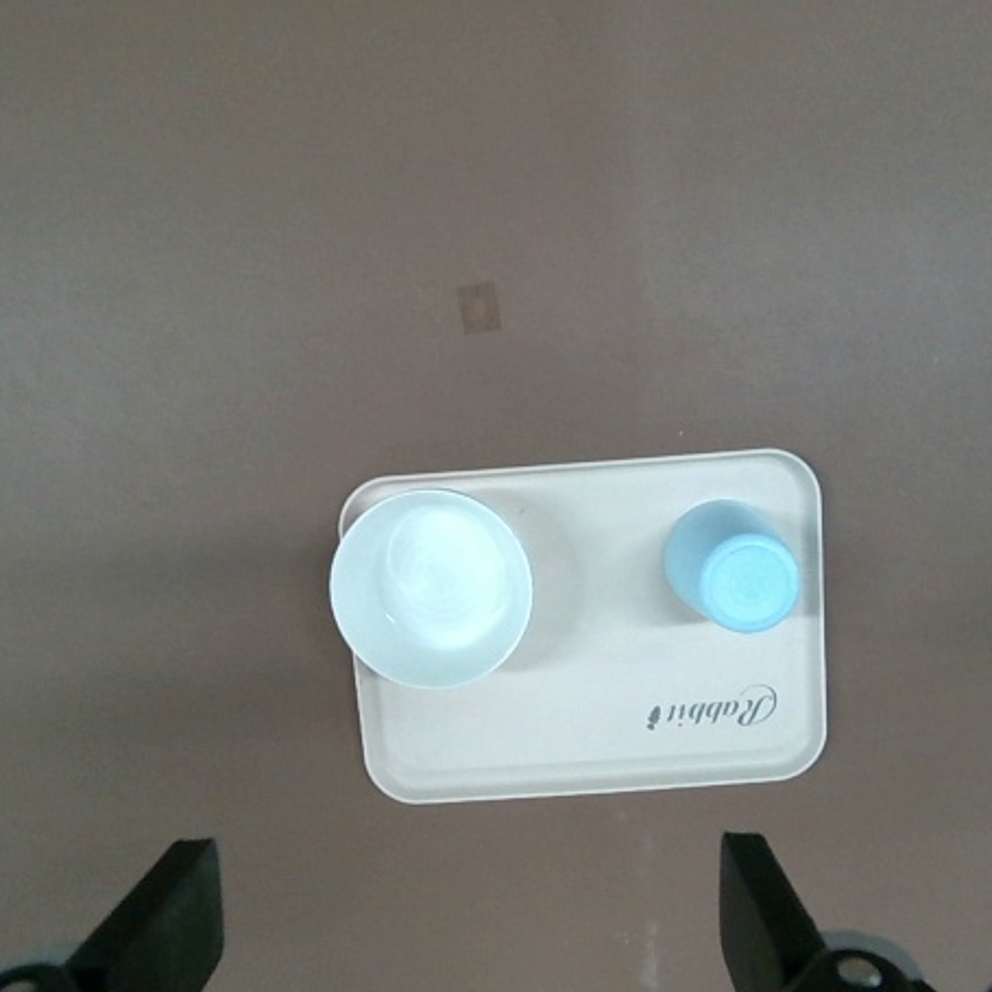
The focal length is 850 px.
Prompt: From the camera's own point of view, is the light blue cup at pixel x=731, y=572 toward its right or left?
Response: right

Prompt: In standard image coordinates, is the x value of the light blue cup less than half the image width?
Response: no

